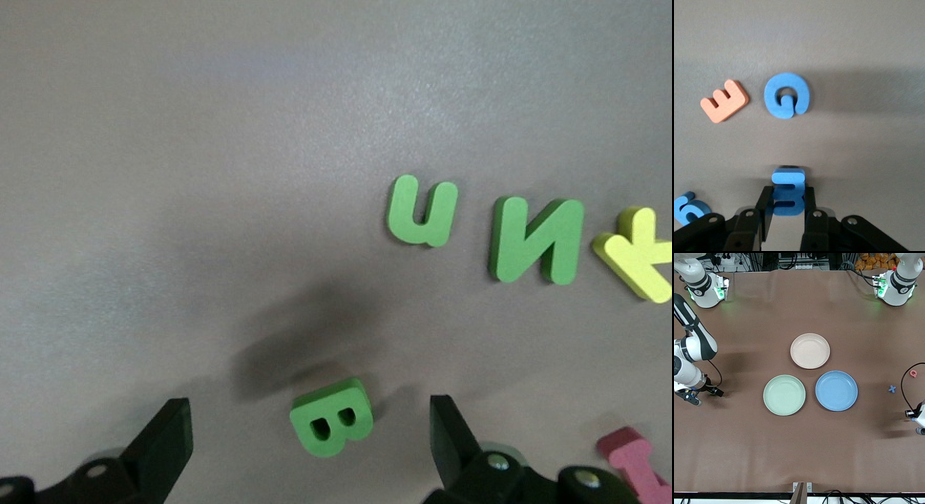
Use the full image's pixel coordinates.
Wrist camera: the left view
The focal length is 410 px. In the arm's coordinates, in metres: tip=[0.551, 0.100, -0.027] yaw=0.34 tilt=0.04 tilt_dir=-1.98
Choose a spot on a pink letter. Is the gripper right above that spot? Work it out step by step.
Pink letter: at (636, 462)
Going straight down, the gripper lands at: (312, 400)
Error right in the picture: about 0.121 m
Error up in the picture: about -0.017 m
Picture right, in the arm's axes = (cos(yaw), sin(yaw)) = (cos(0.34), sin(0.34)) = (0.943, 0.333)
Picture up, in the arm's axes = (-sin(yaw), cos(yaw)) = (-0.333, 0.943)
Move = error right * picture right + error up * picture up = 0.121 * (0.943, 0.333) + (-0.017) * (-0.333, 0.943) = (0.120, 0.024) m
Goal = tip + move = (0.551, 0.100) + (0.120, 0.024) = (0.671, 0.124) m
Length of the move = sqrt(0.120^2 + 0.024^2) = 0.122 m
Lined up (within 0.02 m)? 0.122 >= 0.02, so no
